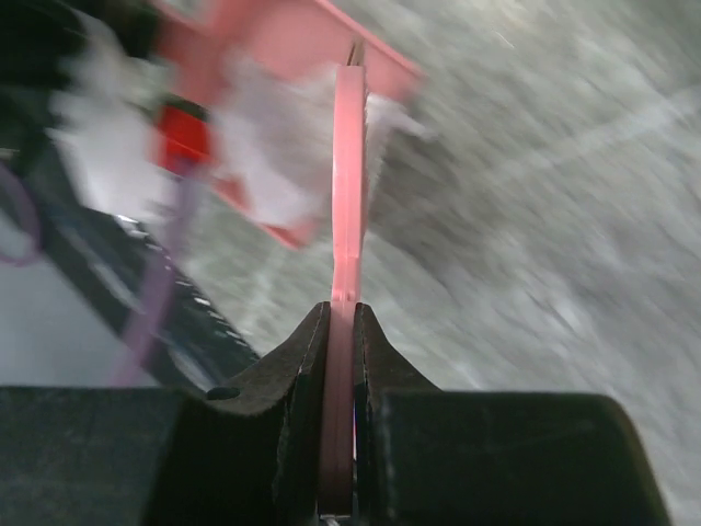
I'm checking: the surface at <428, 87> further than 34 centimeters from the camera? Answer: nope
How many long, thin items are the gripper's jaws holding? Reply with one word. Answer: One
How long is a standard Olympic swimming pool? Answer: A standard Olympic swimming pool is 50 metres long.
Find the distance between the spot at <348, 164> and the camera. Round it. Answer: Relative to the camera, the spot at <348, 164> sits at a depth of 14 centimeters.
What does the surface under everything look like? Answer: Grey, mottled, with pale streaks
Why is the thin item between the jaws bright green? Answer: It isn't green; the thin item between the jaws is pink.
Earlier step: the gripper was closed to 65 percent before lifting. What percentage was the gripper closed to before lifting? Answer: It was closed to 65 percent.
